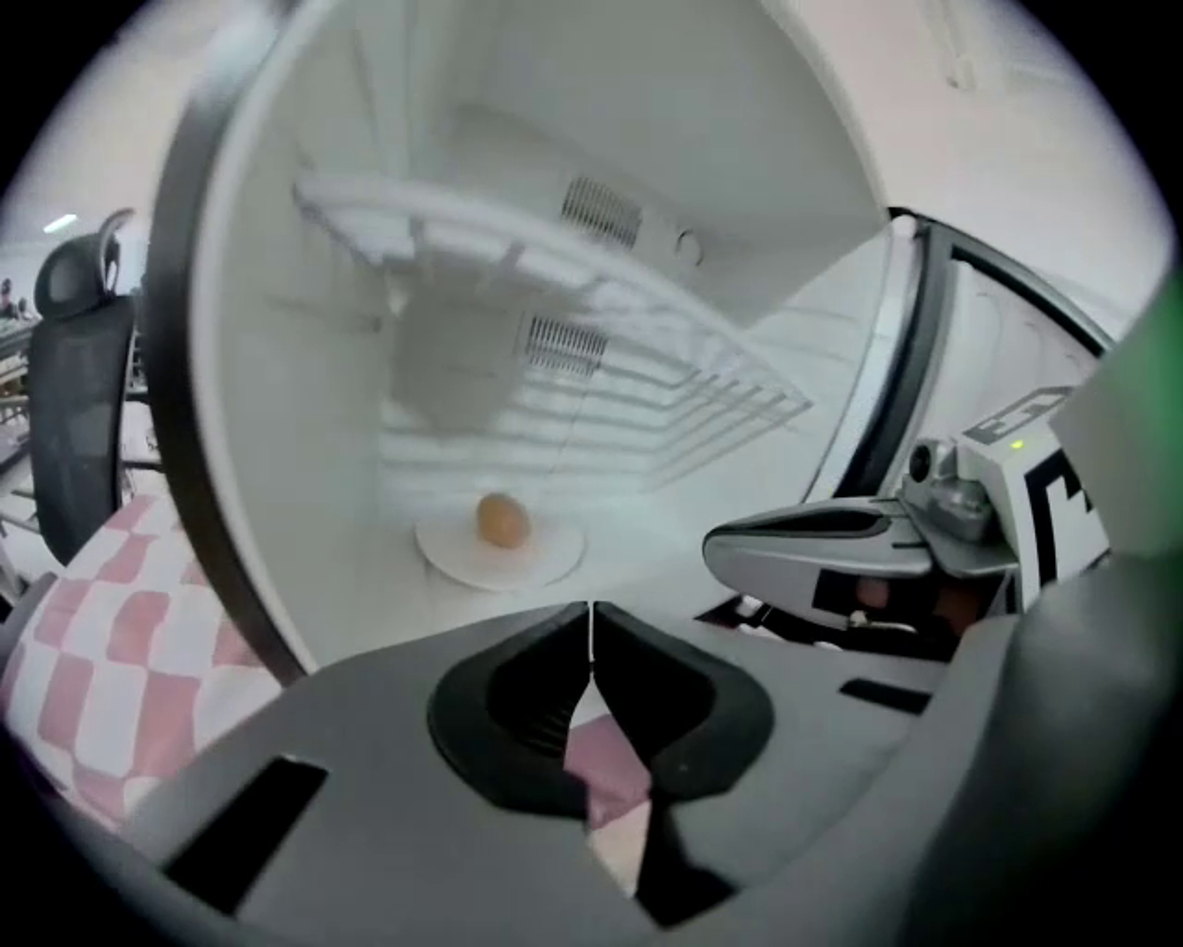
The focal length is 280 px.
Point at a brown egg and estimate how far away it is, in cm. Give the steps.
Location: (501, 520)
Opposite edges: (503, 494), (503, 548)
Size in the image = 548 − 494 = 54 px
Physical size ≈ 4.7 cm
Depth = focal length × physical size / size in the image = 280 × 4.7 / 54 = 24.4 cm
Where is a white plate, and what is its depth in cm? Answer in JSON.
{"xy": [464, 557], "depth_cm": 21.5}
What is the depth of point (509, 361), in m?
0.251
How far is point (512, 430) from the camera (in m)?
0.284
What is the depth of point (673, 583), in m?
0.261
